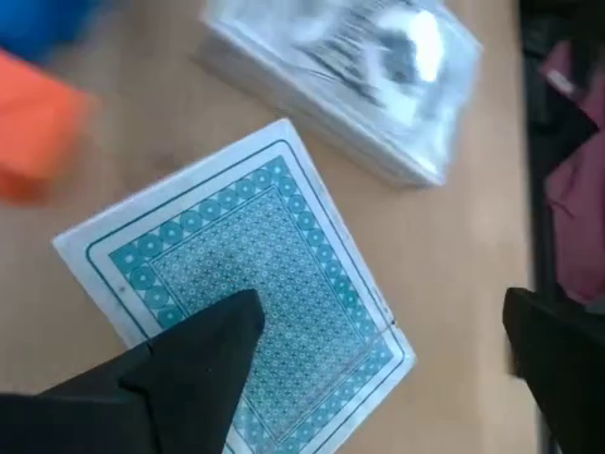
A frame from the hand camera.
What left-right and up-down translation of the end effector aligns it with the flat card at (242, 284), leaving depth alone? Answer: Left 34mm; up 8mm
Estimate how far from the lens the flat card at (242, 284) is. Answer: 102mm
